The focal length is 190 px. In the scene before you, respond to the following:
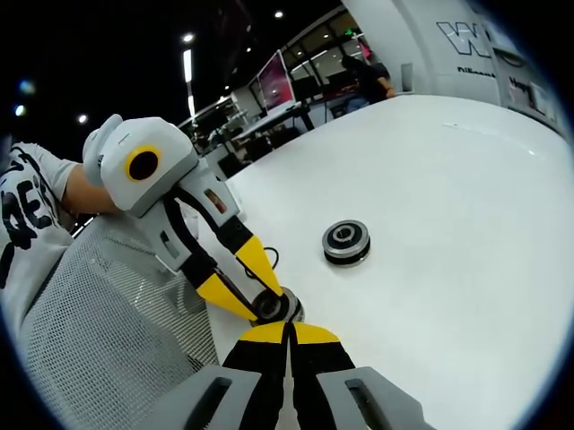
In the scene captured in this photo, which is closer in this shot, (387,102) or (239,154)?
(387,102)

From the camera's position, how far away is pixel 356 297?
0.429 ft

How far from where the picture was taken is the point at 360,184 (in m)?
0.242

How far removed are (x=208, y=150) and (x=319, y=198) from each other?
3579 mm

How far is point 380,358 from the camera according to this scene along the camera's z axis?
8.8cm

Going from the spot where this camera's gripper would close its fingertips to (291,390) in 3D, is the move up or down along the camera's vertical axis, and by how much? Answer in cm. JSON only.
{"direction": "down", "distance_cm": 4.8}

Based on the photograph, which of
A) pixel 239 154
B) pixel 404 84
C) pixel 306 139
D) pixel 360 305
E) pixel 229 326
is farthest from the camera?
pixel 239 154

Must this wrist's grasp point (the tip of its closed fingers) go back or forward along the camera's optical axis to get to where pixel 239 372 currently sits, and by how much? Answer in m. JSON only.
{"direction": "back", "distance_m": 0.075}

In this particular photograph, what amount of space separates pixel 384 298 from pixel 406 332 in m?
0.032

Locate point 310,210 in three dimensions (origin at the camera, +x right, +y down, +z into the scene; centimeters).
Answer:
(2.8, -2.2, 24.3)

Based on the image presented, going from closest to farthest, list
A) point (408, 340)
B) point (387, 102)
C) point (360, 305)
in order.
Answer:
point (408, 340) → point (360, 305) → point (387, 102)

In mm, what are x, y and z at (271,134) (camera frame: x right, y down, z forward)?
(-294, -1530, 2838)

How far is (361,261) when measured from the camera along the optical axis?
151 mm

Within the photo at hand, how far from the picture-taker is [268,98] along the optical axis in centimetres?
74.0

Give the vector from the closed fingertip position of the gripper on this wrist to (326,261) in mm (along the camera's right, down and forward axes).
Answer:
(31, -31, 45)

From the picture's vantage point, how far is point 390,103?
63.3cm

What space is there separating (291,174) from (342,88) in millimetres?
2291

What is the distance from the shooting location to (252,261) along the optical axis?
13.4cm

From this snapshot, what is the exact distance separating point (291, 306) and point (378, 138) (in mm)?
383

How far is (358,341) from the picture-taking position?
0.343 feet

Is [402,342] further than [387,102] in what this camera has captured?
No

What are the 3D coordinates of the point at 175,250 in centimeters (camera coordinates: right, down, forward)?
(-8.8, 1.7, 12.8)

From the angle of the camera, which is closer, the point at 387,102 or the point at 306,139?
the point at 306,139

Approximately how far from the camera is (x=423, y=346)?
0.079 m

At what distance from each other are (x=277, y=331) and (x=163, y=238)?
0.110m

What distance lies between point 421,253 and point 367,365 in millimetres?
98

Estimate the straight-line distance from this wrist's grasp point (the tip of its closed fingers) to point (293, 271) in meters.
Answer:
0.056
